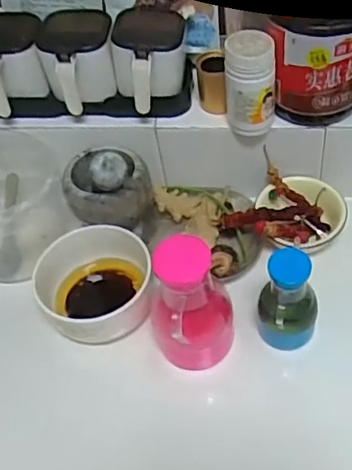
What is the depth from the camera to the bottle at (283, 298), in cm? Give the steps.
Opposite edges: (290, 247), (286, 350)
Physical size parallel to the image plane ≈ 10.7 cm
Apparent size = √((290 − 286)² + (350 − 247)²) = 103 px
Focal length ≈ 550 px
Depth = focal length × physical size / apparent size = 550 × 10.7 / 103 = 57.1 cm
